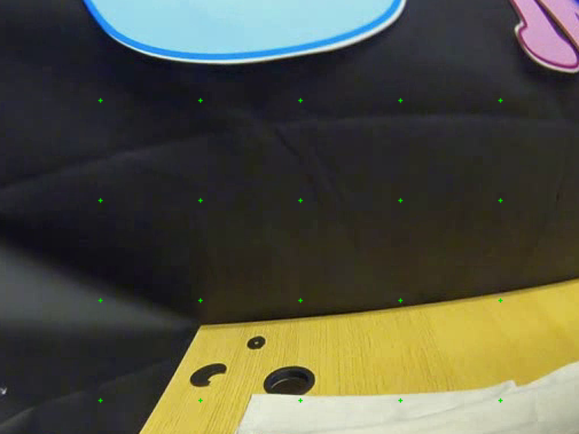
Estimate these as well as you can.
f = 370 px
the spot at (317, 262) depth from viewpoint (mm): 404
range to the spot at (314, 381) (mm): 341
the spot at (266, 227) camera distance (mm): 378
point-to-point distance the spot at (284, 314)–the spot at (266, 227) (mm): 147
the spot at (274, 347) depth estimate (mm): 411
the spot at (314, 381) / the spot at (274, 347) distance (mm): 85
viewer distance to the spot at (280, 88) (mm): 307
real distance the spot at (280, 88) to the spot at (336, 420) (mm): 328
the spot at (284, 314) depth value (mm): 451
